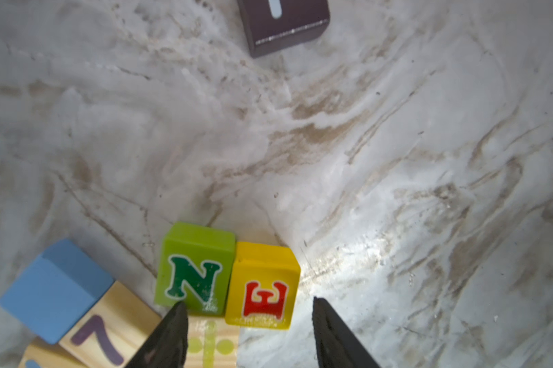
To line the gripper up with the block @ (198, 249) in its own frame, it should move 2.2 centimeters left and 2.4 centimeters up.
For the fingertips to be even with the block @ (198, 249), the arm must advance 0.9 centimeters.
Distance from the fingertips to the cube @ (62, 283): 7.9 centimeters.
